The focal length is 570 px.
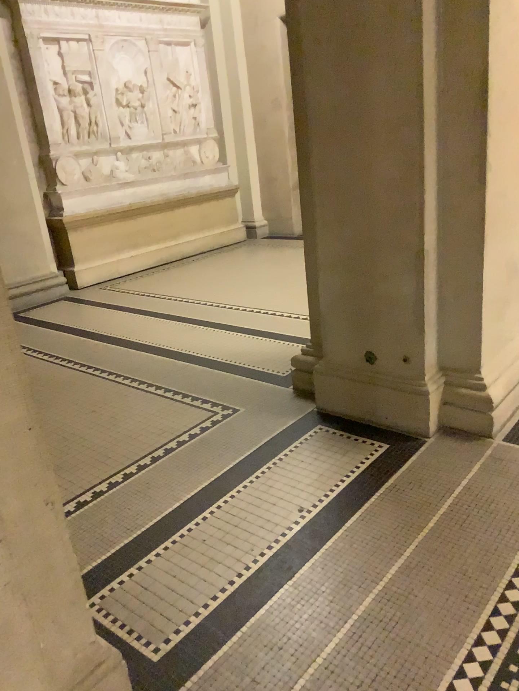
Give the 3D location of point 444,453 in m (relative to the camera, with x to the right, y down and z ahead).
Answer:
(0.79, 0.46, 2.46)

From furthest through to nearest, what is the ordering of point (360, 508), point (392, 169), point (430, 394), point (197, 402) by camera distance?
1. point (197, 402)
2. point (430, 394)
3. point (392, 169)
4. point (360, 508)

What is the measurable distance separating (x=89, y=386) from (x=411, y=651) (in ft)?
8.43

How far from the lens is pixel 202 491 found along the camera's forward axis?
7.83 feet

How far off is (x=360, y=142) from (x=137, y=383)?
6.50ft

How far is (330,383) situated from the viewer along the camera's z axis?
284 cm

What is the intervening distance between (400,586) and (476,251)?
1372mm

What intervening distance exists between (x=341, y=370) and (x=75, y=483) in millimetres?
1336

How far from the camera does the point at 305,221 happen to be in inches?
115

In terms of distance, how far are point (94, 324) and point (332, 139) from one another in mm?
2931

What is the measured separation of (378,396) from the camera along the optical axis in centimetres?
270

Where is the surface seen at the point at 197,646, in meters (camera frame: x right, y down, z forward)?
(-0.18, 0.86, 1.66)

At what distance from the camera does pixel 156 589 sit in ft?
6.17

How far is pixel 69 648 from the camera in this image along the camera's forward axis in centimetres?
131

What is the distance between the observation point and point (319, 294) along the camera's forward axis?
2808mm

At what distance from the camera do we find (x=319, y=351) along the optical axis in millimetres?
2903

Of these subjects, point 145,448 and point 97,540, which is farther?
point 145,448

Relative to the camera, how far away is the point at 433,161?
2.33 metres

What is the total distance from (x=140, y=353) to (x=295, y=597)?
2.55 meters

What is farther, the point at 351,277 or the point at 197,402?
the point at 197,402

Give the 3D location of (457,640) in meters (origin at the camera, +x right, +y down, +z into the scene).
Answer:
(0.54, 0.81, 1.58)

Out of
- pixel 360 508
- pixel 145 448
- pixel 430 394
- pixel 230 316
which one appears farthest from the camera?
pixel 230 316
